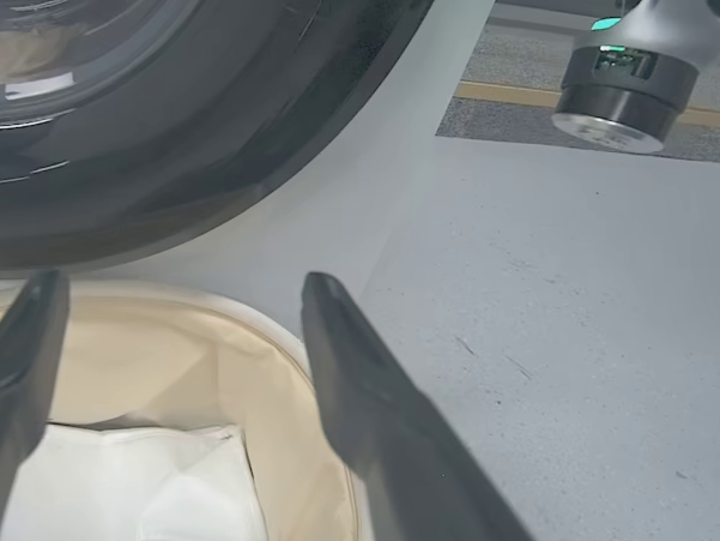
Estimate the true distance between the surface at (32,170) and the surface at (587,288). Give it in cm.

From the surface at (32,170) to the surface at (587,288) it is 80 cm.

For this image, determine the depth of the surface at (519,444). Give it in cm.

The z-distance from the camera to the surface at (519,444) is 69 cm.

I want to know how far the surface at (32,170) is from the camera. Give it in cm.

In camera coordinates, the surface at (32,170) has a depth of 32 cm.

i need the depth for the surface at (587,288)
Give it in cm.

The surface at (587,288) has a depth from the camera of 94 cm.

